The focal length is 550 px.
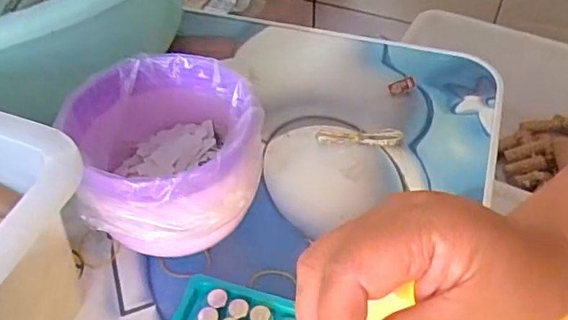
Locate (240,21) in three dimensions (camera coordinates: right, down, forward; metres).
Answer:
(-0.041, -0.131, 0.524)

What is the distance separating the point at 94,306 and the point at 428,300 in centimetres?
21.3

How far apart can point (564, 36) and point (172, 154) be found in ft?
3.133

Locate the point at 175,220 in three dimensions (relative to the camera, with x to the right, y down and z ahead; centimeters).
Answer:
(-5.8, 3.2, 29.5)

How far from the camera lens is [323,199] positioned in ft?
1.248

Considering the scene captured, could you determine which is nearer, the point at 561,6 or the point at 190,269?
the point at 190,269

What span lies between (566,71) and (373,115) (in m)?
0.425

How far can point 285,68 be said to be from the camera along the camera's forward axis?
18.70 inches

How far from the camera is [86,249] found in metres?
0.358

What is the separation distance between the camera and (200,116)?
14.83 inches

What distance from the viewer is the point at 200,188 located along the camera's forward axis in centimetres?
28.6

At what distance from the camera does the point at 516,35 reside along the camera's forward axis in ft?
2.445

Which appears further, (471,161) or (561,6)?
(561,6)

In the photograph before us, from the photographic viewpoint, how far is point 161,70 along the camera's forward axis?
0.352 meters

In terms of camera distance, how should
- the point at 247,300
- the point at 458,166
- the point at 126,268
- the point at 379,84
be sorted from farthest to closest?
the point at 379,84 → the point at 458,166 → the point at 126,268 → the point at 247,300

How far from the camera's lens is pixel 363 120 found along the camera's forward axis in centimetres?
43.2

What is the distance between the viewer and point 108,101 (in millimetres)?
345

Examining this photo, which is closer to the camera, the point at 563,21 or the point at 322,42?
the point at 322,42

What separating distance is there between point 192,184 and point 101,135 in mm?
102

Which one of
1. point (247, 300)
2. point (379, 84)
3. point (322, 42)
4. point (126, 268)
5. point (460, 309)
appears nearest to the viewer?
point (460, 309)

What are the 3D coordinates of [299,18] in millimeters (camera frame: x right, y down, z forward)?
(35, -319, 1247)

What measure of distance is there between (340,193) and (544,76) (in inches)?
19.06

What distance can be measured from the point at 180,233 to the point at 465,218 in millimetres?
157
